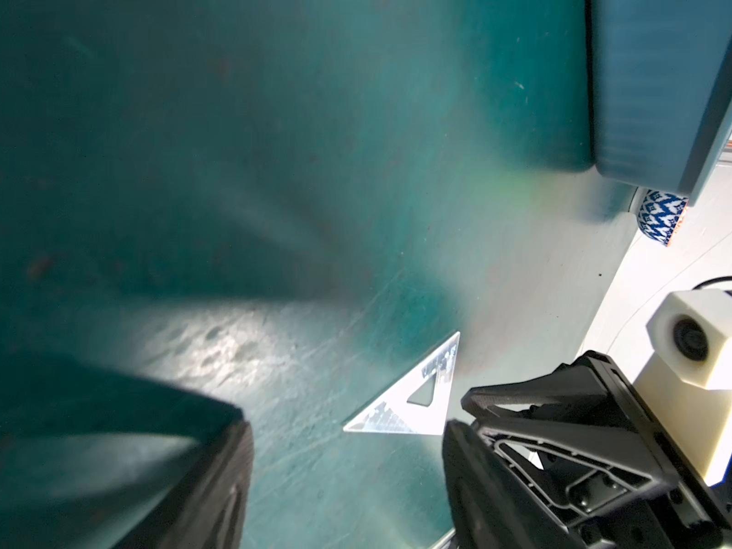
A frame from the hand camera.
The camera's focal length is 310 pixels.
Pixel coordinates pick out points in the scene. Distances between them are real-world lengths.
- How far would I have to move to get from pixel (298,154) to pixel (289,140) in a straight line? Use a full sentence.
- The direct distance between pixel (298,154) and pixel (289,140) works out to 4 millimetres.
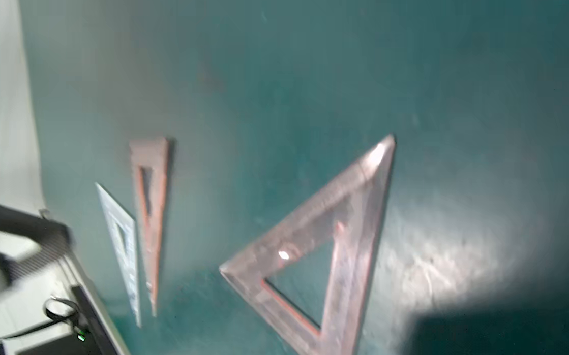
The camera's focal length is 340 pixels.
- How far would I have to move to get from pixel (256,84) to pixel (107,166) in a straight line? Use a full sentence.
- The direct distance between pixel (256,84) and pixel (107,166) works out to 223 millimetres.
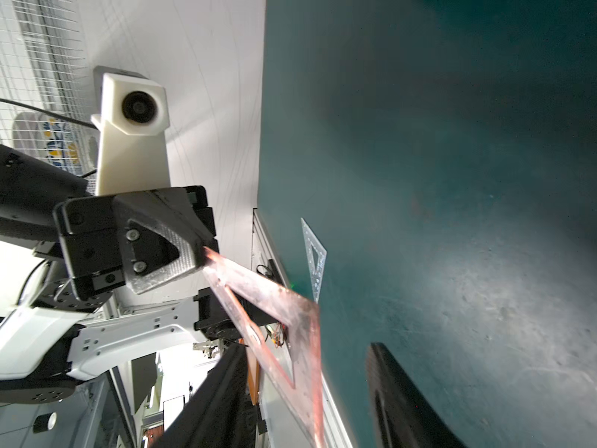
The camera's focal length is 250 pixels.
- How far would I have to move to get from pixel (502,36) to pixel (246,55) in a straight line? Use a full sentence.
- The direct distance between pixel (502,36) and pixel (246,55) works out to 511 millimetres.
